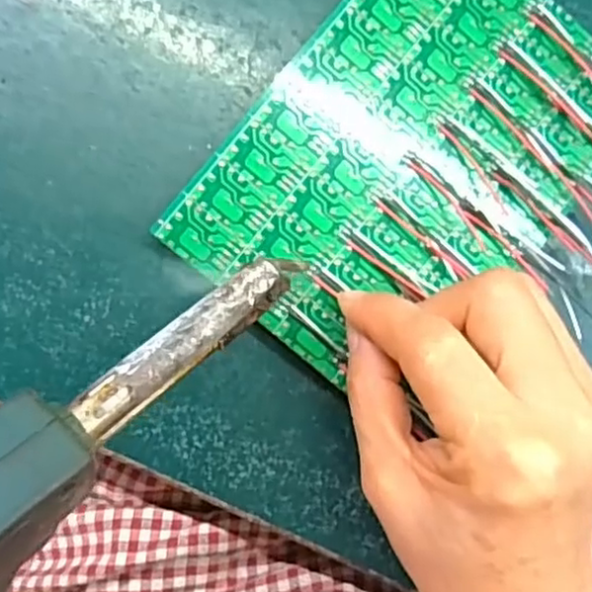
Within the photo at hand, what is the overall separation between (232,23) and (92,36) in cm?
5.4

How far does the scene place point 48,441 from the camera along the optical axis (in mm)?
154

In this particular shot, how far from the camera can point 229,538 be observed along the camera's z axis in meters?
0.330

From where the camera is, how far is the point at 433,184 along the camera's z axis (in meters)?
0.264

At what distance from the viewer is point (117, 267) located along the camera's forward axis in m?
0.256

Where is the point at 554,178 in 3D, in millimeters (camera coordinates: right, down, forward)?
(100, -46, 273)

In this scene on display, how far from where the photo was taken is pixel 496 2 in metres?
0.266

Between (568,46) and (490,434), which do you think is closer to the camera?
(490,434)

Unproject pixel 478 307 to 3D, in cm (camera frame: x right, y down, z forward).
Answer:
(5.5, 0.4, 21.2)

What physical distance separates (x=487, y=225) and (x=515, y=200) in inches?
0.59

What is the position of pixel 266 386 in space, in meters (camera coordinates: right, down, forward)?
(-0.012, 0.036, 0.268)

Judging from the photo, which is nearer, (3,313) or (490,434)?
(490,434)

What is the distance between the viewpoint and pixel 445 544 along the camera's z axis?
8.07 inches

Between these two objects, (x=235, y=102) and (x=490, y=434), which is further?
(x=235, y=102)

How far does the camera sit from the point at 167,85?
258mm

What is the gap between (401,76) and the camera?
0.851 ft

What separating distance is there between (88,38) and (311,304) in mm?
132

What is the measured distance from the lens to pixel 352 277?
259 millimetres

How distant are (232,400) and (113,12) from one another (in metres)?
0.156

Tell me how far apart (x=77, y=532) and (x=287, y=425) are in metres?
0.140

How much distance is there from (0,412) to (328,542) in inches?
6.41
